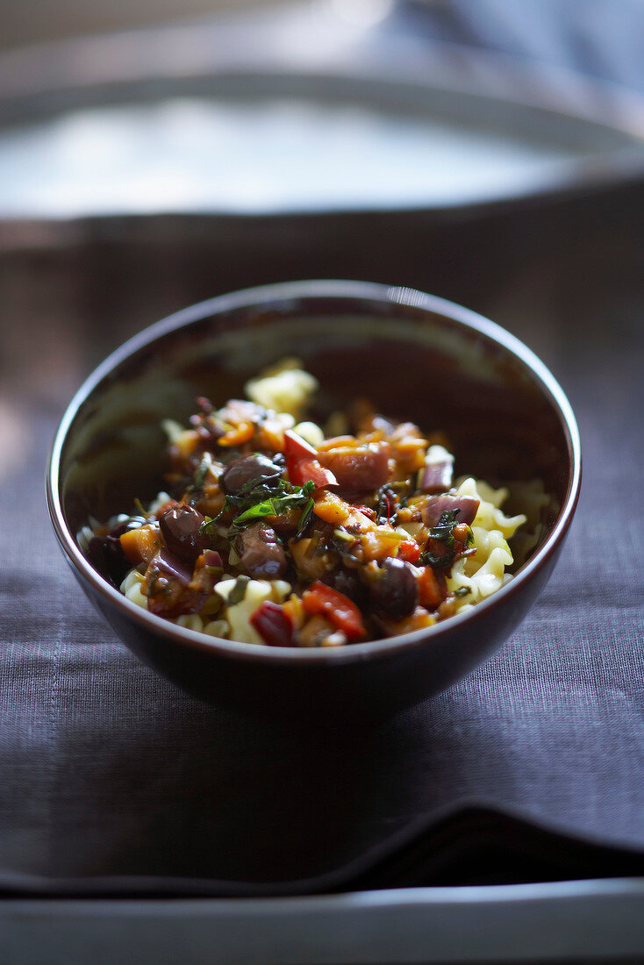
Measured across, the dark ceramic bowl at (348, 366) comes to 152 mm.
From the camera's viewpoint, the closer of the black olive piece at (394, 590) and the dark ceramic bowl at (348, 366) is the black olive piece.
The span of the black olive piece at (394, 590) from edge to edge is 15 mm.
